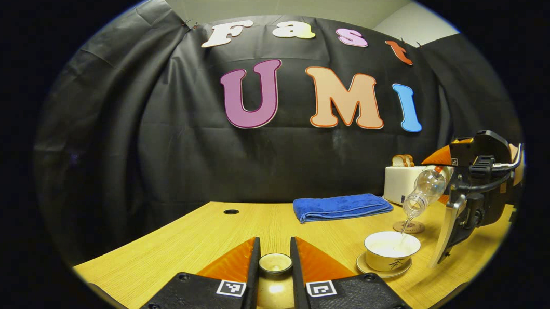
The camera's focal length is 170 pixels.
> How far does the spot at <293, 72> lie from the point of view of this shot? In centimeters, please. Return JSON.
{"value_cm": 66.1}
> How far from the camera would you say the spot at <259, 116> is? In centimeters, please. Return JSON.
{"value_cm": 64.1}
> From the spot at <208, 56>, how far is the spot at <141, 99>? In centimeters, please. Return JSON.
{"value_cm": 44.6}
